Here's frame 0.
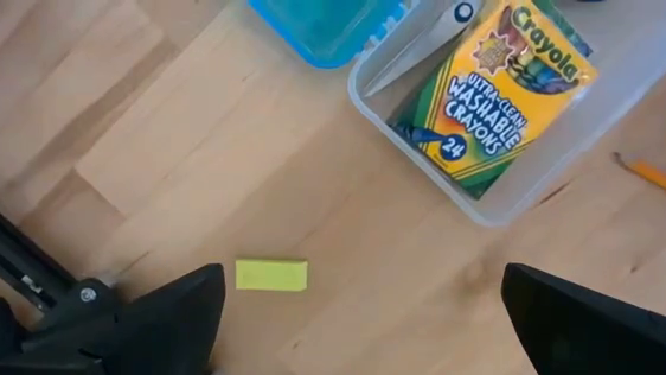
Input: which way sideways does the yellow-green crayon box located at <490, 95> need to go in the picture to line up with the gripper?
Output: left
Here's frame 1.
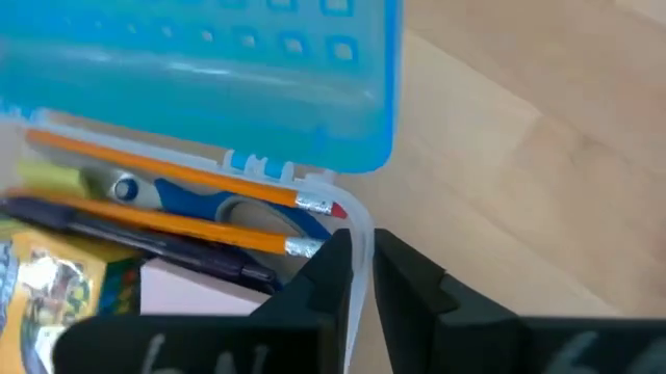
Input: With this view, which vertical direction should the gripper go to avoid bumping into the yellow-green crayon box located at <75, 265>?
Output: up
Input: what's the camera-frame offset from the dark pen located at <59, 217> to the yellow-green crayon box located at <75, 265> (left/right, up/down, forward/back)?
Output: right 1.3 centimeters, down 1.9 centimeters and back 0.7 centimeters
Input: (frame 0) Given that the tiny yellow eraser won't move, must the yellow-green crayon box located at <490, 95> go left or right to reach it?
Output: left
